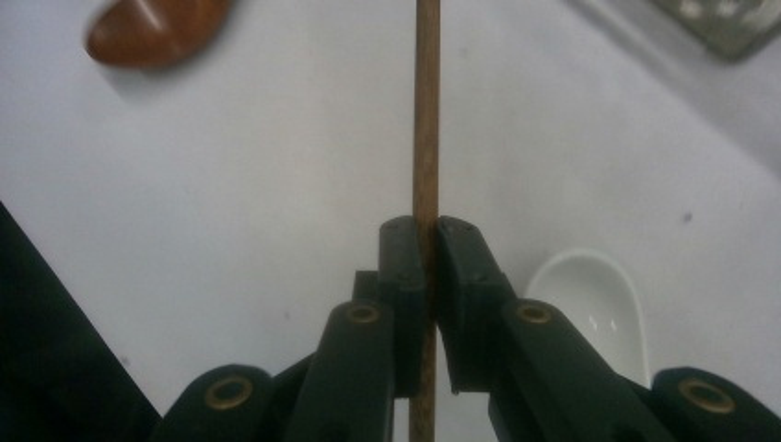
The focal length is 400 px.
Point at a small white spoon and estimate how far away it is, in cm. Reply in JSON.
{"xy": [590, 304], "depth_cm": 15.4}
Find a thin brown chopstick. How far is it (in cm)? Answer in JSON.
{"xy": [426, 111], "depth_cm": 8.7}
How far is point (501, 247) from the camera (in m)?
0.159
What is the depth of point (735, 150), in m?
0.161
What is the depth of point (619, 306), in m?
0.154
